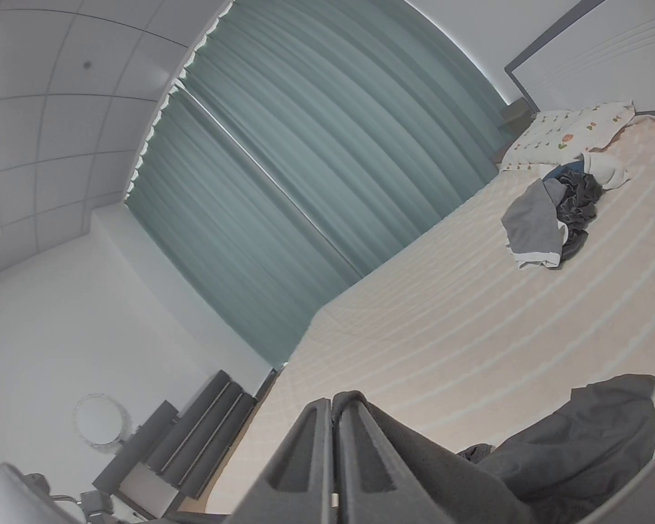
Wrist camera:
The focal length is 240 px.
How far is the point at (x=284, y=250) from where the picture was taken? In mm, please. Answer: 2092 millimeters.
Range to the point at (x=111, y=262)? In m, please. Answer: 2.129 meters.
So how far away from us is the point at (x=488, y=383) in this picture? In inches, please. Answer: 13.8 inches.
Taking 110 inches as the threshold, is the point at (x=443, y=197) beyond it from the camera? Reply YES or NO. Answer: NO.
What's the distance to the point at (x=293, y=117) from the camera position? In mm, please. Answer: 1665 millimeters.
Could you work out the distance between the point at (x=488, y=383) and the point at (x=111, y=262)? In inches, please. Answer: 130.1 inches.
